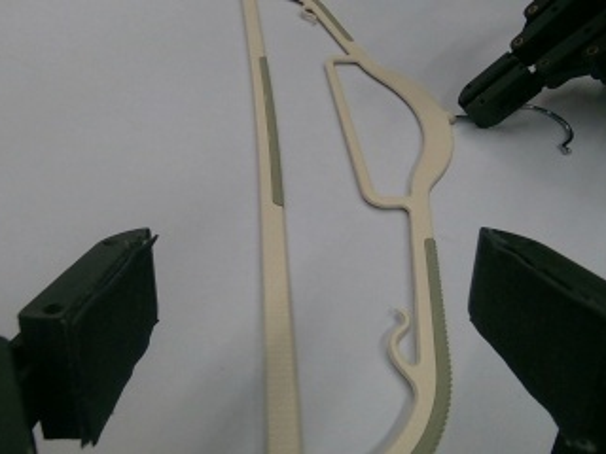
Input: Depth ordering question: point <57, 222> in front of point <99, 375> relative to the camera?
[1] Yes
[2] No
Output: [2]
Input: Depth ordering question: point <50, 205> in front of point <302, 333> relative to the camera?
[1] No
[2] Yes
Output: [1]
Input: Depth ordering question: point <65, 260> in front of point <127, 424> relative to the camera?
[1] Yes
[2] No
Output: [2]
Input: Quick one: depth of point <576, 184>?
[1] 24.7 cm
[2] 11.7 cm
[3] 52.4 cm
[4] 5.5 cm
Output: [1]
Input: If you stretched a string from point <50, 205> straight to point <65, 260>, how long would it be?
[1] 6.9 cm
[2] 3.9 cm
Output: [2]
